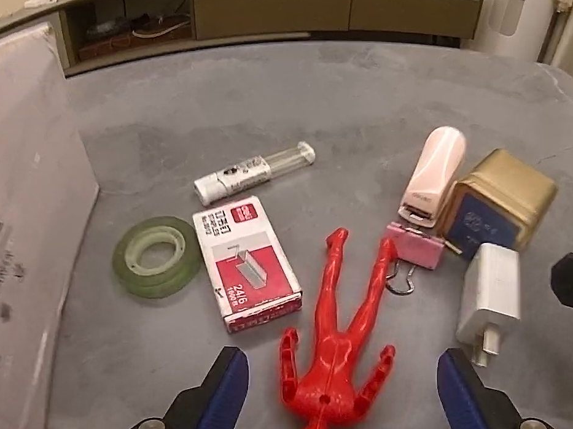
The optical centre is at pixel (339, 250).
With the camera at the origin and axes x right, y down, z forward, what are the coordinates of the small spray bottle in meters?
(-0.053, -0.053, 0.226)

